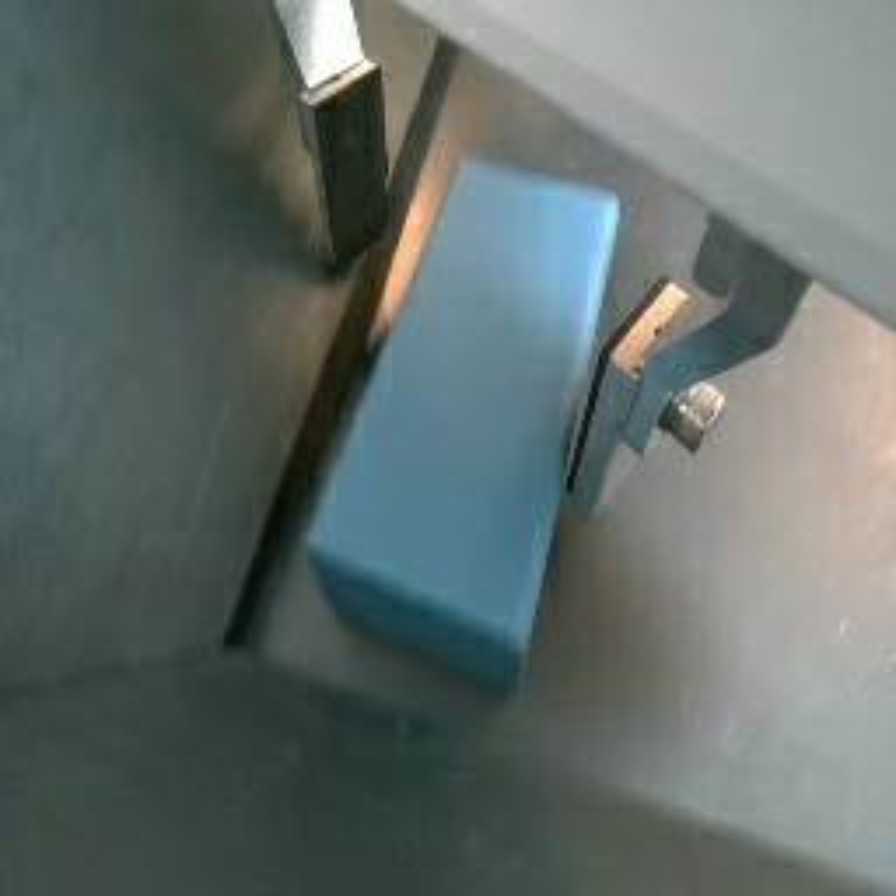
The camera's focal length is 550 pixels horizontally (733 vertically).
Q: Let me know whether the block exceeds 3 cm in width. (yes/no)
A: yes
